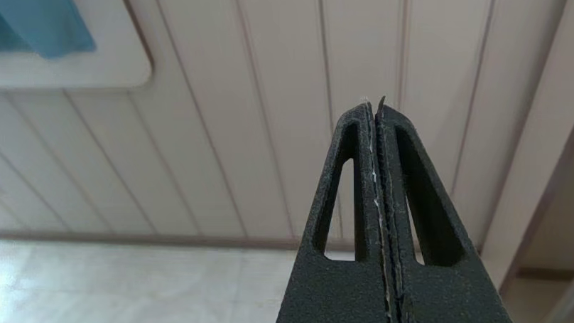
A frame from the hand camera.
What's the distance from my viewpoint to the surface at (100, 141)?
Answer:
Approximately 35.4 inches
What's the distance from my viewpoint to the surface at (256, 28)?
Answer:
Approximately 26.0 inches
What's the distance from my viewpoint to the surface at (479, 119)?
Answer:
Approximately 28.8 inches
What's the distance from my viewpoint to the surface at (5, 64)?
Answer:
Approximately 29.7 inches
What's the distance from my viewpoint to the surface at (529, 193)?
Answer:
Approximately 26.3 inches
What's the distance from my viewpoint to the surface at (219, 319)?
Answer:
Approximately 40.2 inches
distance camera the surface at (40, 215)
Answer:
Approximately 44.9 inches
